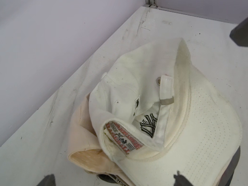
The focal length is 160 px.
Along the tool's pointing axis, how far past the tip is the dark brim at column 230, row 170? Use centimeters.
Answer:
10.8cm
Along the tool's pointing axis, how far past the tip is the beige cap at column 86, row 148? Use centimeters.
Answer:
6.8cm
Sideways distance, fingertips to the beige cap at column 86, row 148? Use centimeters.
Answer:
3.2cm to the left
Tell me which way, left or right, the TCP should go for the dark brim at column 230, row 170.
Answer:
right
